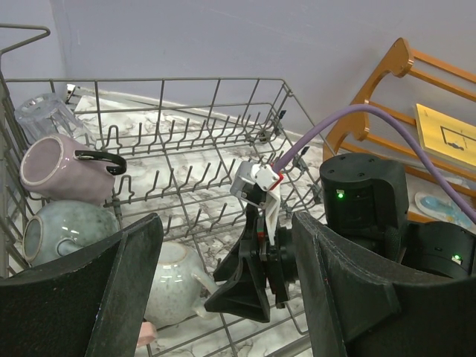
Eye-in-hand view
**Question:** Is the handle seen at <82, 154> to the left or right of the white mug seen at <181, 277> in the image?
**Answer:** left

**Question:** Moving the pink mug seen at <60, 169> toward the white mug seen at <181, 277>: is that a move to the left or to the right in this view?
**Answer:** right

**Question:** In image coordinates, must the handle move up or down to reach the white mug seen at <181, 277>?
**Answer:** down

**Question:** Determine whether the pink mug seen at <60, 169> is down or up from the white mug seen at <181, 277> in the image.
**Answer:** up

